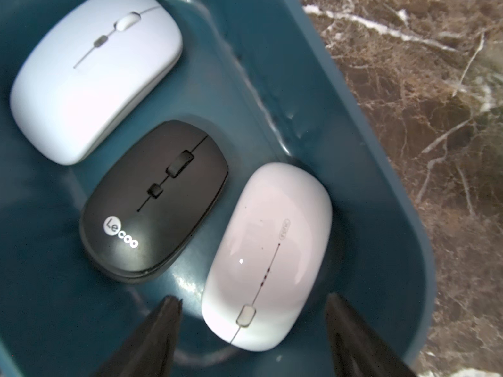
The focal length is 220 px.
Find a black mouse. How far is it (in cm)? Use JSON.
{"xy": [151, 201], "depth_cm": 11.8}
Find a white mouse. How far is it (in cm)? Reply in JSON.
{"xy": [106, 54], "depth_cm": 12.1}
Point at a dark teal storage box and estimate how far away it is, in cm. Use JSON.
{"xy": [253, 84], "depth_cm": 14.9}
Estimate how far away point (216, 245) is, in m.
0.148
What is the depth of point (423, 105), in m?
0.161
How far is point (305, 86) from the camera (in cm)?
10.5
